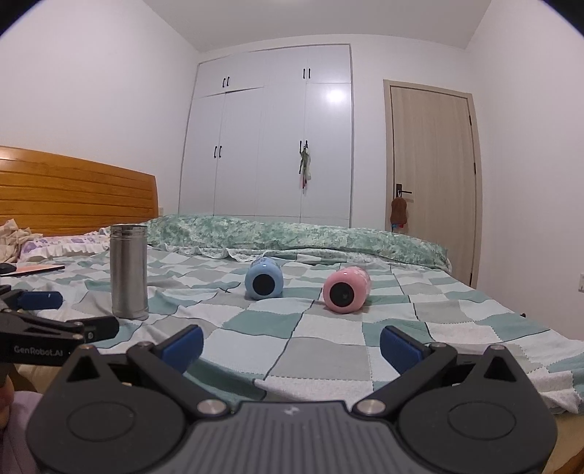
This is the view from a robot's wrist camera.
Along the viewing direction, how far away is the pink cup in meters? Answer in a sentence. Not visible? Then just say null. It's about 0.48 m away.
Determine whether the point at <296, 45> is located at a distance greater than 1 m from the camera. Yes.
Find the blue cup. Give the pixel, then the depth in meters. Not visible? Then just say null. <264, 278>, 0.55 m
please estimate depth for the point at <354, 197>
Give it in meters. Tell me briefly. Somewhere near 2.24 m.
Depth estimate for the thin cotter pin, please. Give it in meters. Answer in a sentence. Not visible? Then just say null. null
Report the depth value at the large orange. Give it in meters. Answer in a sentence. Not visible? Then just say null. null
